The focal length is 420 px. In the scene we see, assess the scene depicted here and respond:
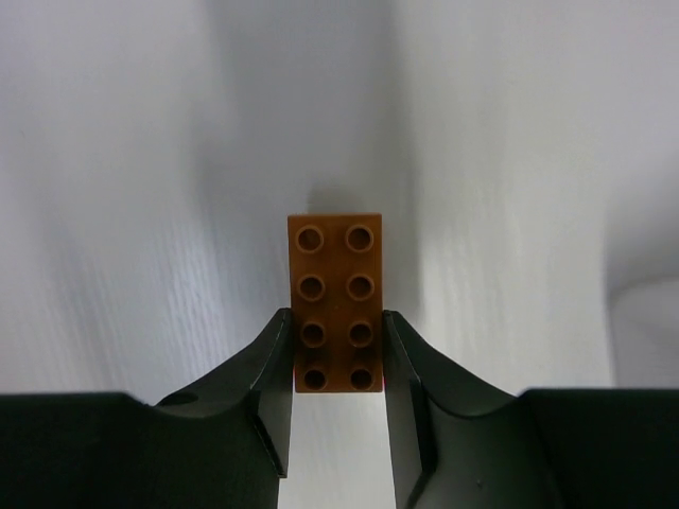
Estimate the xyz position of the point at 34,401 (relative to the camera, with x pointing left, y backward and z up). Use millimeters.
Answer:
(26, -34, -12)

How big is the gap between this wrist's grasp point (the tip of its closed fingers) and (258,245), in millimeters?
44

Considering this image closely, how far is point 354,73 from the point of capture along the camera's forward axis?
0.147 metres

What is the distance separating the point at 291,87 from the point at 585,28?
10.5 cm

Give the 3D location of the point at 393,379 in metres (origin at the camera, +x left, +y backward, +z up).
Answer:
(-0.013, -0.118, -0.034)

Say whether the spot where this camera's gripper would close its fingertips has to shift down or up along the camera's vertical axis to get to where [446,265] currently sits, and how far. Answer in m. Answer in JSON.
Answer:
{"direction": "up", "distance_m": 0.019}

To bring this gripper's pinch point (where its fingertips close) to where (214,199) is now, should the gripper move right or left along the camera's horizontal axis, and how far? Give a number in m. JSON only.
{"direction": "left", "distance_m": 0.047}

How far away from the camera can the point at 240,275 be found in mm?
165

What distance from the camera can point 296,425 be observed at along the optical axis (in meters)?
0.183

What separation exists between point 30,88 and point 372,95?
0.398 ft

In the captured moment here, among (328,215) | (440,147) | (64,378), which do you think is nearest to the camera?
(328,215)

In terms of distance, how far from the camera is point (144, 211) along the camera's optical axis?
6.21 inches

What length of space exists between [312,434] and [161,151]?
132 mm

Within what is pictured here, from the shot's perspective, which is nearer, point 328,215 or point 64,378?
point 328,215

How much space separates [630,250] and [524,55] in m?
0.088

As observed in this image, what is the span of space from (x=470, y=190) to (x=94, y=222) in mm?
144

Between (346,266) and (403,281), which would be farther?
(403,281)

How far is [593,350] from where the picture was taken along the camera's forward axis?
0.578ft

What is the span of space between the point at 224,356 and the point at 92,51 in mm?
123

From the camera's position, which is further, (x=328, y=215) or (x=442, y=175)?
(x=442, y=175)

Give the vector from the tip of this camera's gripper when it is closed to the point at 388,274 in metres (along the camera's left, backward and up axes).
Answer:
(-0.019, -0.017, 0.016)

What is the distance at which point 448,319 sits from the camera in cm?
17.2

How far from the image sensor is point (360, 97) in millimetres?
149

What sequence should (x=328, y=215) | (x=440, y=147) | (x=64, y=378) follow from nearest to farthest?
(x=328, y=215)
(x=440, y=147)
(x=64, y=378)

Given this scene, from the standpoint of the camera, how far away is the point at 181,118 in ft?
0.491

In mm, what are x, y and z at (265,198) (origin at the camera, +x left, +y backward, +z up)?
(31, -158, 23)

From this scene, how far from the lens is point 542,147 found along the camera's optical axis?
0.155m
